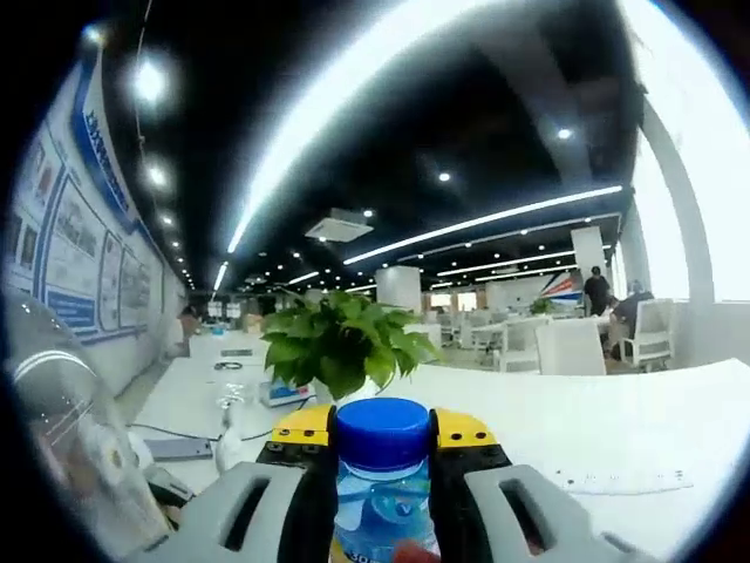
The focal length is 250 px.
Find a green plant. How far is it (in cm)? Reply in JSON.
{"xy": [336, 340], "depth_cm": 45.2}
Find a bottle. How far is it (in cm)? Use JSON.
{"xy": [383, 433], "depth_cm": 8.0}
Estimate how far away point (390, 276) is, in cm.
530.9
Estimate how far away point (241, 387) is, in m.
0.745
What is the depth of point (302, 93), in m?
1.548
